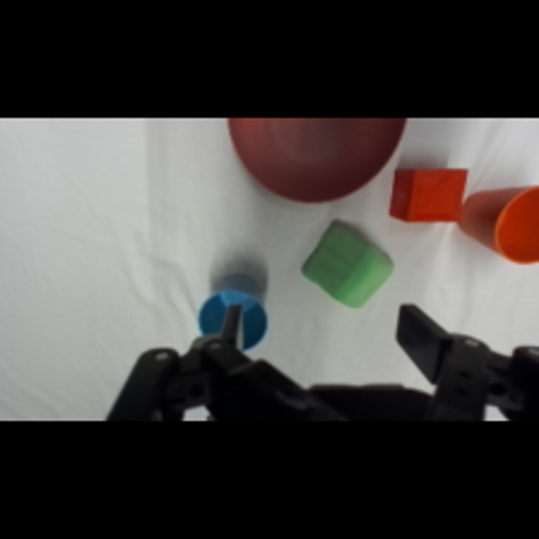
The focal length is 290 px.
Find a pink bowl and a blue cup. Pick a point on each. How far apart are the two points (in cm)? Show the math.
Pink bowl: at (316, 155), depth ≈ 35.2 cm
Blue cup: at (256, 321), depth ≈ 37.2 cm
Difference across the image ≈ 21.7 cm
Depth difference = 37.2 - 35.2 = 2.0 cm
Distance = sqrt(difference across the image^2 + depth difference^2) = sqrt(21.7^2 + 2.0^2) = 21.8 cm
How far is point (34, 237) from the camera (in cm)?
39.3
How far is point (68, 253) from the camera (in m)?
0.400
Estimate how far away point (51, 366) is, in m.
0.460
